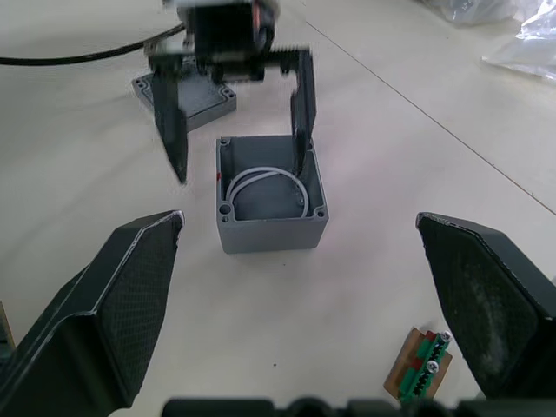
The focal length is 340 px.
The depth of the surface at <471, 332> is 7.5 cm.
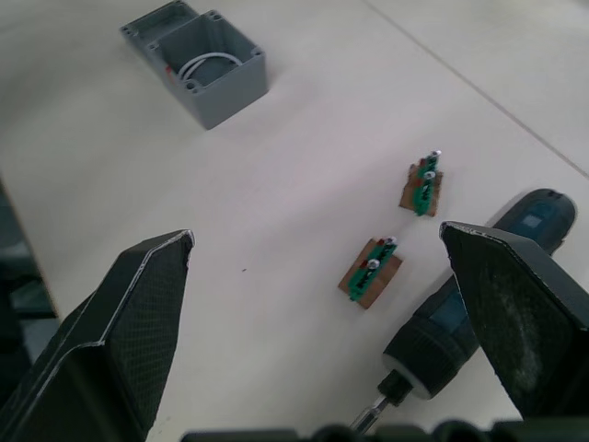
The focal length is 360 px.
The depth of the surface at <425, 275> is 24.1 cm.
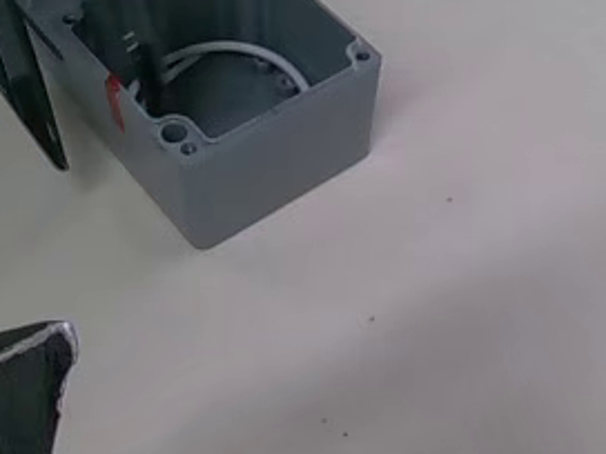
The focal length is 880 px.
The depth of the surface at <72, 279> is 25.7 cm.
